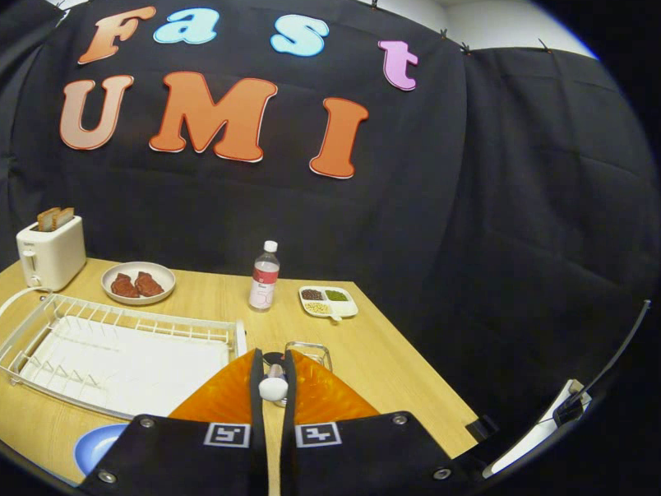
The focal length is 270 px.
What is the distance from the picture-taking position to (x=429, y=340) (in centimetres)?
100.3

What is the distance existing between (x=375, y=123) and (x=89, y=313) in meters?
1.012

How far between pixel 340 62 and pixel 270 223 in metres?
0.688

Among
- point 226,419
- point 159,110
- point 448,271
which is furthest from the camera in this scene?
point 448,271

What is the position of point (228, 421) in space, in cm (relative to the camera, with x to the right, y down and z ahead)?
(-3.1, 6.9, 6.9)

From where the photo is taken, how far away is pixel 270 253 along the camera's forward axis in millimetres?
583

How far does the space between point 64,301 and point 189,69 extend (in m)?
0.800

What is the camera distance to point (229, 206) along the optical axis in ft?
2.480

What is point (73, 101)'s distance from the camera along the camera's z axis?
427mm

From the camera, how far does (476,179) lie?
89.2cm

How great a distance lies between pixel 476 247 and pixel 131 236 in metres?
1.185

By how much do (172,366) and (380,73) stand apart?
1.123 m

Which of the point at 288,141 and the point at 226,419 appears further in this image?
the point at 288,141

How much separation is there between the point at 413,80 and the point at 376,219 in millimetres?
657

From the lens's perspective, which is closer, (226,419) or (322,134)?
(226,419)

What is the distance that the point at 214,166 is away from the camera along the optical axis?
699mm

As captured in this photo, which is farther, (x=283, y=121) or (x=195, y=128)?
(x=283, y=121)

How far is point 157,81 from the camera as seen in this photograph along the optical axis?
1.752ft

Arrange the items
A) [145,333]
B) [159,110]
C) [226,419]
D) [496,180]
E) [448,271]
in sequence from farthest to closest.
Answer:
[448,271]
[496,180]
[159,110]
[145,333]
[226,419]

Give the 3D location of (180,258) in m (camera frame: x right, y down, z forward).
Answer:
(-0.469, 0.042, 0.755)

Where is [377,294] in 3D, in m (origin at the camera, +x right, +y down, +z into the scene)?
(0.192, 0.206, 1.043)

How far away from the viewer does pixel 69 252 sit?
407mm

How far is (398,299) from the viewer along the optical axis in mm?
1052
